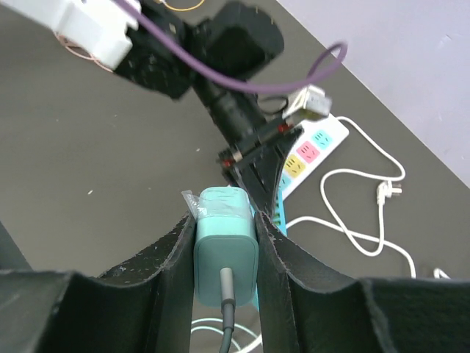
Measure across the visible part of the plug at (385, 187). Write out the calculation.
Real size ≈ 3.2 cm
Edges: (382, 182), (390, 197)
Size in the image = √((390 - 382)² + (197 - 182)²) = 17 px
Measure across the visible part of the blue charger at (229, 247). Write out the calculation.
Real size ≈ 2.6 cm
Edges: (194, 247), (258, 247)
Size in the image = 258 - 194 = 64 px
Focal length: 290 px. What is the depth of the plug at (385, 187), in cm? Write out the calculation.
Distance = focal length × real size / size in the image = 290 × 3.2 / 17 = 54.6 cm
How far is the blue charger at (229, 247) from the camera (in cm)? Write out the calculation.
Distance = focal length × real size / size in the image = 290 × 2.6 / 64 = 11.8 cm
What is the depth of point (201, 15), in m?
0.623
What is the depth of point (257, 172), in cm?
33.5
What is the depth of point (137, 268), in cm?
7.8
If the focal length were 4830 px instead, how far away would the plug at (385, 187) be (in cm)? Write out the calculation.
Distance = focal length × real size / size in the image = 4830 × 3.2 / 17 = 909.2 cm
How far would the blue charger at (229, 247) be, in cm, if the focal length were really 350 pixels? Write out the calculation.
Distance = focal length × real size / size in the image = 350 × 2.6 / 64 = 14.2 cm
